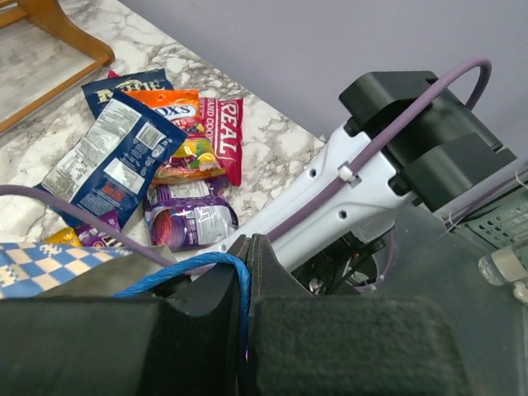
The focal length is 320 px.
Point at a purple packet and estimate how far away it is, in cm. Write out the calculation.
Position in the image: (187, 218)
Endpoints: (147, 220), (232, 209)
Apparent size = √((232 − 147)² + (220 − 209)²) = 86 px
Physical size ≈ 12.9 cm
Depth = focal length × physical size ÷ apparent size = 320 × 12.9 ÷ 86 = 48.0 cm
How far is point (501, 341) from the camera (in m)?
0.641
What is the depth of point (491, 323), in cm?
65.6
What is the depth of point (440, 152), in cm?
17.4
